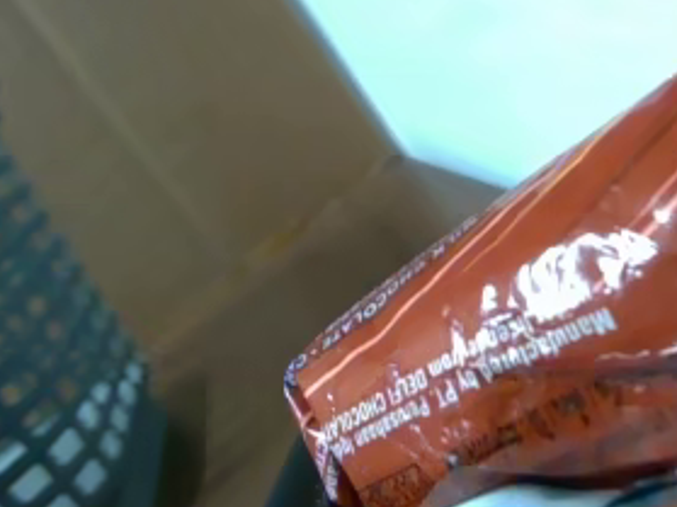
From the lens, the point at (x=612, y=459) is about 6.7 centimetres away.
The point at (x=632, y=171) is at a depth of 6.4 centimetres.
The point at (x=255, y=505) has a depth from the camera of 42.3 centimetres.
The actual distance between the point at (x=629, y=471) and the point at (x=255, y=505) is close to 38.1 centimetres.
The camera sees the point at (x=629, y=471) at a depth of 6.6 centimetres.
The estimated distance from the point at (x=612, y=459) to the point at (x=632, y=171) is 2.4 centimetres.
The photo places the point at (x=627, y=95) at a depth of 30.7 centimetres.
